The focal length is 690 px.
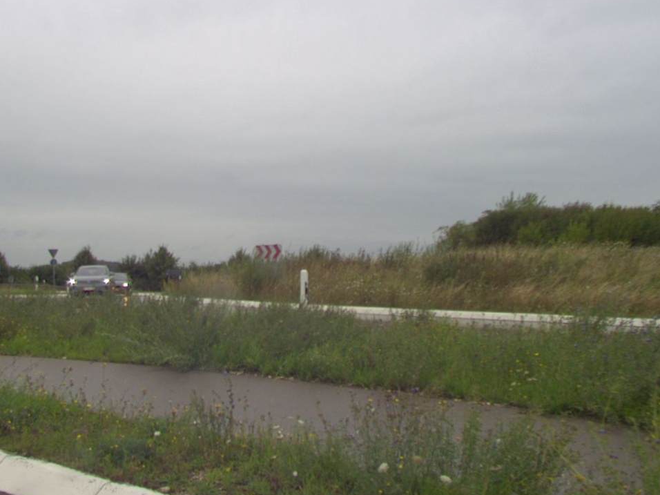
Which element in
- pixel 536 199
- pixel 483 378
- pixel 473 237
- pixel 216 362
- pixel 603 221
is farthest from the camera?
pixel 536 199

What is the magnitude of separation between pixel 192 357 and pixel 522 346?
3913mm

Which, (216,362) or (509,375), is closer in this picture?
(509,375)

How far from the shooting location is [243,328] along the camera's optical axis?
9525 mm

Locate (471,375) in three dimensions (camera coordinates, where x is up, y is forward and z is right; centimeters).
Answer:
(-128, 738, 140)

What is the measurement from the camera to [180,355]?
8.74m

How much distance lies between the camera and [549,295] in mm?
20391

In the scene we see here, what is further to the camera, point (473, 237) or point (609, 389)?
point (473, 237)

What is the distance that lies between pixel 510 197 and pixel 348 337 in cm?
3844

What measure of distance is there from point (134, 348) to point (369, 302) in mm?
12290

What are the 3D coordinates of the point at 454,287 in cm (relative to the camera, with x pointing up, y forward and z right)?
(-112, 2058, 345)

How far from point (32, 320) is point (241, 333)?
4.75 meters

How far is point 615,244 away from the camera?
33442 mm

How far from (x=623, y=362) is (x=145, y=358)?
5.57 meters

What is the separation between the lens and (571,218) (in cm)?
3589

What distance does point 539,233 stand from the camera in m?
34.8

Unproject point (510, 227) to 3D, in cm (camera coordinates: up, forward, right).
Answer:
(99, 3736, 899)

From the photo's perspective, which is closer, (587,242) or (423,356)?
(423,356)

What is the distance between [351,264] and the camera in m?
25.0

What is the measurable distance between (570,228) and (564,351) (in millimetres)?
28464

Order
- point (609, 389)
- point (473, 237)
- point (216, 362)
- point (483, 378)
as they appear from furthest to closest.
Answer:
point (473, 237) > point (216, 362) > point (483, 378) > point (609, 389)

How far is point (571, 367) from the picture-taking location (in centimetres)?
701

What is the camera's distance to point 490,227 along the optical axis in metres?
37.2
